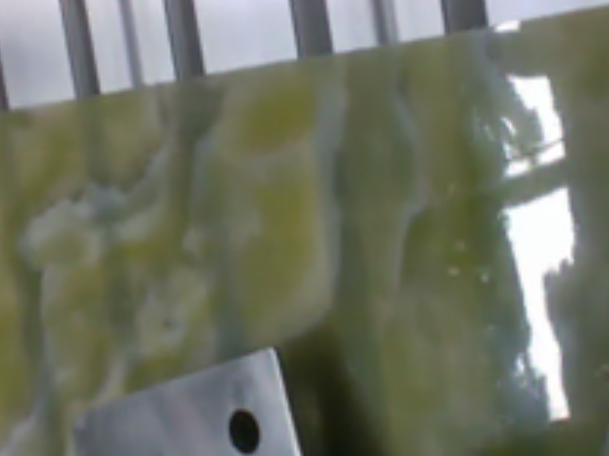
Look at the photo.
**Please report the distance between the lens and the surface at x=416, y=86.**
26.1cm.

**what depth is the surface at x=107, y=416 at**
That's 32.7cm.

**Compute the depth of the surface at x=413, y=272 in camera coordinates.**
Depth: 26.9cm.

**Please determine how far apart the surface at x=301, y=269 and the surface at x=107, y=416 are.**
Estimated: 7.0cm.

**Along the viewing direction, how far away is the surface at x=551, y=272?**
Approximately 24.5cm.

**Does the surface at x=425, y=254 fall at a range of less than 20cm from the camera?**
no

